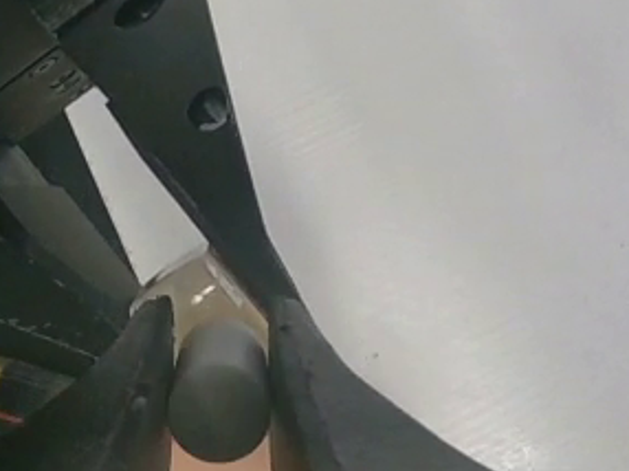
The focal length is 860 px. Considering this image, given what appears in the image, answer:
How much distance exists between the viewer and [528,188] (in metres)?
0.415

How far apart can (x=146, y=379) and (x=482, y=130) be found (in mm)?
339

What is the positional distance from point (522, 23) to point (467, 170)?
3.10 inches

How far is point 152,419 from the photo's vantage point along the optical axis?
92 millimetres

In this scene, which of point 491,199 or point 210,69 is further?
point 491,199

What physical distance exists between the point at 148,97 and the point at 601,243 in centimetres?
32.0

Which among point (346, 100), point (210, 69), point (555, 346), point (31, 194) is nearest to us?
point (210, 69)

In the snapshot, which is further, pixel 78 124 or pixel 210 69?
pixel 78 124

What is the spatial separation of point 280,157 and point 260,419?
12.05 inches

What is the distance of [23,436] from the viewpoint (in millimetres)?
86

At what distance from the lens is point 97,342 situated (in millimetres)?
165

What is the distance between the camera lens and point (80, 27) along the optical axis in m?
0.108

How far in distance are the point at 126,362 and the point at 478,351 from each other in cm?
31.3

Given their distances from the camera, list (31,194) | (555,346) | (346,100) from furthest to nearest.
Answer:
(346,100) > (555,346) > (31,194)

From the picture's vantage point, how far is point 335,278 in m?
0.415

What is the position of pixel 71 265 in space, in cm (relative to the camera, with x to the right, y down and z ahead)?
(-4.5, 0.5, 15.4)

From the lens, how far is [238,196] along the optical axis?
15.9cm

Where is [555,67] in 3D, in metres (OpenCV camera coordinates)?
(0.115, -0.081, 0.424)

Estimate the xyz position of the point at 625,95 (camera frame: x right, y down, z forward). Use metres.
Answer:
(0.146, -0.066, 0.419)

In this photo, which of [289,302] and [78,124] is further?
[78,124]

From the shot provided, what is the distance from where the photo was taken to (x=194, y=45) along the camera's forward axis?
12.9cm

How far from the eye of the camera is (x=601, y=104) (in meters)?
0.419

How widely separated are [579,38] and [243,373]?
348 mm
